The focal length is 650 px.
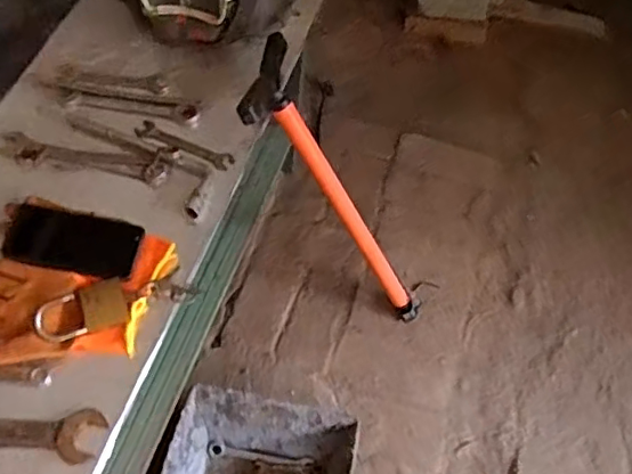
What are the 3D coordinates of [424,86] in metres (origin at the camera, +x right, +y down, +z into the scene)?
(0.357, -0.495, 2.133)

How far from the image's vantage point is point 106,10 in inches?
42.98

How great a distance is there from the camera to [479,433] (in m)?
1.23

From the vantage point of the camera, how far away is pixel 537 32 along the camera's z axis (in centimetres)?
186.7

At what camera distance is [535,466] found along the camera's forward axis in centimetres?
118.5

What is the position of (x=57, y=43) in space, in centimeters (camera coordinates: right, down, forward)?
(-41.4, -31.0, 104.4)

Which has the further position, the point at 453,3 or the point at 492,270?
the point at 453,3

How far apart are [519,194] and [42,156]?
1066 mm

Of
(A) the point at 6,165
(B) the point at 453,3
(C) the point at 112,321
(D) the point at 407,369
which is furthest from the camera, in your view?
(B) the point at 453,3

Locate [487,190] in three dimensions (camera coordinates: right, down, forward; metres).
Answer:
(0.403, -0.109, 1.530)

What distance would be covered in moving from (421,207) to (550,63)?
67.9cm

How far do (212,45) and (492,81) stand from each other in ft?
3.95

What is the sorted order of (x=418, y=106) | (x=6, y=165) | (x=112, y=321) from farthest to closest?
(x=418, y=106), (x=6, y=165), (x=112, y=321)

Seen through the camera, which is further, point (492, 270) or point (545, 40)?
point (545, 40)

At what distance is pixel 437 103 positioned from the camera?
2.14m

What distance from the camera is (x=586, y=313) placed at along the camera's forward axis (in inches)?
53.06

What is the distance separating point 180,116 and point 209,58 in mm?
135

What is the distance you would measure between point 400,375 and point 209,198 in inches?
24.72

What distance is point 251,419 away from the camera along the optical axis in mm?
1186

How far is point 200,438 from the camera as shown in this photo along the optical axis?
1.18m

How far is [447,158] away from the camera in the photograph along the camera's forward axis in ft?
5.17

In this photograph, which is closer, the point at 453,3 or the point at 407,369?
the point at 407,369

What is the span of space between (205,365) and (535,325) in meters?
0.68
